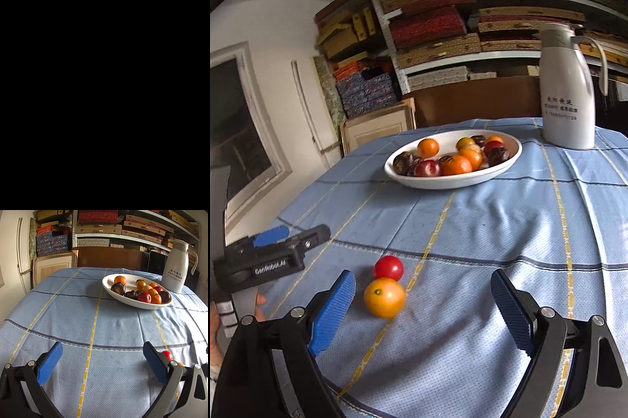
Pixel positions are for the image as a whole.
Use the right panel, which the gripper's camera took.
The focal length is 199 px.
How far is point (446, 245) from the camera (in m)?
0.217
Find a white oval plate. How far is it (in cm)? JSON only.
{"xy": [455, 184], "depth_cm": 26.7}
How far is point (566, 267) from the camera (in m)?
0.150
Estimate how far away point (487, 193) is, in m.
0.271
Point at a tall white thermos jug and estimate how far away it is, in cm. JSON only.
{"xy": [566, 96], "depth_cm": 26.6}
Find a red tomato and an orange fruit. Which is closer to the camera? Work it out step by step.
Red tomato: pixel (388, 267), depth: about 18.1 cm
Orange fruit: pixel (385, 297), depth: about 15.0 cm
Compare the depths: 15.0 < 18.1
Closer to the camera: orange fruit
